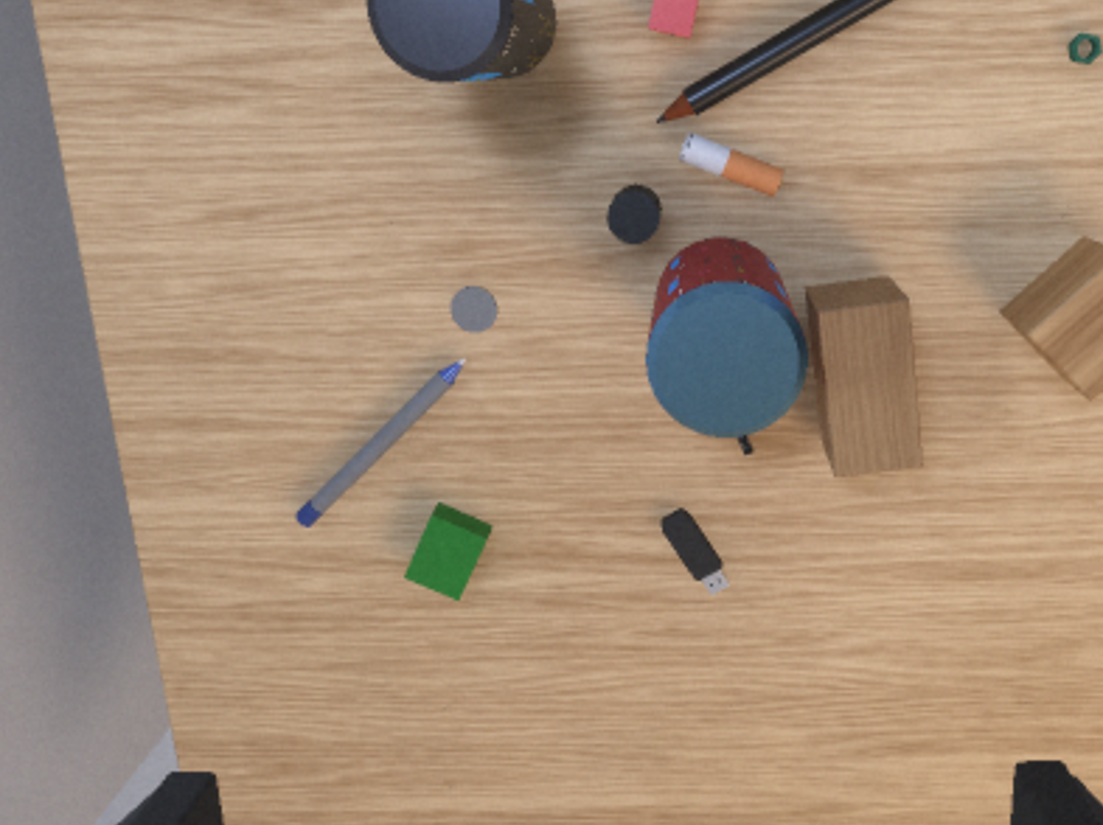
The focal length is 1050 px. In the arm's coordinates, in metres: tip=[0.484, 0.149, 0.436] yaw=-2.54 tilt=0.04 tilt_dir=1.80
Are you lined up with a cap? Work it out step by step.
Cap: at (635, 214)
Going straight down, the gripper lands at: (674, 252)
Gap right in the image ≈ -0.017 m
Gap up in the image ≈ 0.024 m
Image right, in the arm's axes = (cos(yaw), sin(yaw)) = (cos(-2.54), sin(-2.54)) = (-0.824, -0.566)
Image up, in the arm's axes = (-sin(yaw), cos(yaw)) = (0.566, -0.824)
Move = gap right × image right + gap up × image up = -0.017 × (-0.824, -0.566) + 0.024 × (0.566, -0.824) = (0.028, -0.010) m
New position = tip + move = (0.484, 0.149) + (0.028, -0.010) = (0.512, 0.139) m
Distance to move = √(0.028² + (-0.010)²) = 0.030 m
Lined up (within 0.02 m)? 0.030 ≥ 0.02, so no
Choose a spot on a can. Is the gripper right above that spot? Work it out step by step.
Can: at (725, 340)
Going straight down, the gripper lands at: (674, 252)
Gap right in the image ≈ 0.022 m
Gap up in the image ≈ -0.015 m
Image right, in the arm's axes = (cos(yaw), sin(yaw)) = (cos(-2.54), sin(-2.54)) = (-0.824, -0.566)
Image up, in the arm's axes = (-sin(yaw), cos(yaw)) = (0.566, -0.824)
Move = gap right × image right + gap up × image up = 0.022 × (-0.824, -0.566) + (-0.015) × (0.566, -0.824) = (-0.027, 0.000) m
New position = tip + move = (0.484, 0.149) + (-0.027, 0.000) = (0.457, 0.149) m
Distance to move = √((-0.027)² + 0.000²) = 0.027 m
Lined up (within 0.02 m)? 0.027 ≥ 0.02, so no
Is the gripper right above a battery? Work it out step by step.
Battery: at (731, 164)
Going straight down, the gripper lands at: (674, 252)
Gap right in the image ≈ 0.028 m
Gap up in the image ≈ 0.045 m
Image right, in the arm's axes = (cos(yaw), sin(yaw)) = (cos(-2.54), sin(-2.54)) = (-0.824, -0.566)
Image up, in the arm's axes = (-sin(yaw), cos(yaw)) = (0.566, -0.824)
Move = gap right × image right + gap up × image up = 0.028 × (-0.824, -0.566) + 0.045 × (0.566, -0.824) = (0.002, -0.053) m
New position = tip + move = (0.484, 0.149) + (0.002, -0.053) = (0.486, 0.096) m
Distance to move = √(0.002² + (-0.053)²) = 0.053 m
Lined up (within 0.02 m)? 0.053 ≥ 0.02, so no
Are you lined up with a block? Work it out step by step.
Block: at (865, 374)
Going straight down, the gripper lands at: (674, 252)
Gap right in the image ≈ 0.090 m
Gap up in the image ≈ -0.049 m
Image right, in the arm's axes = (cos(yaw), sin(yaw)) = (cos(-2.54), sin(-2.54)) = (-0.824, -0.566)
Image up, in the arm's axes = (-sin(yaw), cos(yaw)) = (0.566, -0.824)
Move = gap right × image right + gap up × image up = 0.090 × (-0.824, -0.566) + (-0.049) × (0.566, -0.824) = (-0.102, -0.011) m
New position = tip + move = (0.484, 0.149) + (-0.102, -0.011) = (0.382, 0.138) m
Distance to move = √((-0.102)² + (-0.011)²) = 0.103 m
Lined up (within 0.02 m)? 0.103 ≥ 0.02, so no
